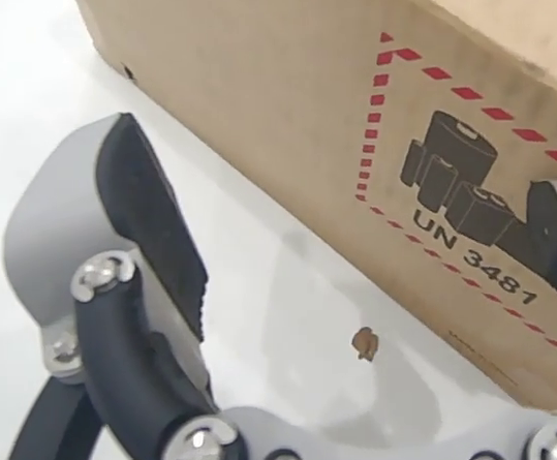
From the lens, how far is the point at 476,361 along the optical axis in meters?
0.221

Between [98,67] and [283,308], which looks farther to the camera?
[98,67]

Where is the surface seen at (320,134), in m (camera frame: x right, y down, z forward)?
(0.014, -0.033, 0.173)

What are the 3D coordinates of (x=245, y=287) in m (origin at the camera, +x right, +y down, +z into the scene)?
(-0.014, 0.026, 0.243)

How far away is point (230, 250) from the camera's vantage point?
0.250 meters

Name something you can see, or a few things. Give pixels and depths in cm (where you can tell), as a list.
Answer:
- small brown crumb (364,345): 22.9 cm
- box (496,19)

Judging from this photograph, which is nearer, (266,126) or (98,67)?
(266,126)

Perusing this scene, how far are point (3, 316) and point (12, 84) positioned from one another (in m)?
0.133

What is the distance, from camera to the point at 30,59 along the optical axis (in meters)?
0.304

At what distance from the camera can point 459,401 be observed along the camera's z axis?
0.725 feet

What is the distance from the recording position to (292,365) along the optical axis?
9.03 inches

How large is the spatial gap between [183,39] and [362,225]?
104 millimetres

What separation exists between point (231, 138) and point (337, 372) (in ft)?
0.378

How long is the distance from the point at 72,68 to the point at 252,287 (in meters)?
0.173

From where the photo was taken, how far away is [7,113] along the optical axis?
11.37 inches

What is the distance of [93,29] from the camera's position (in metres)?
0.268

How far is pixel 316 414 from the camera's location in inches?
8.74
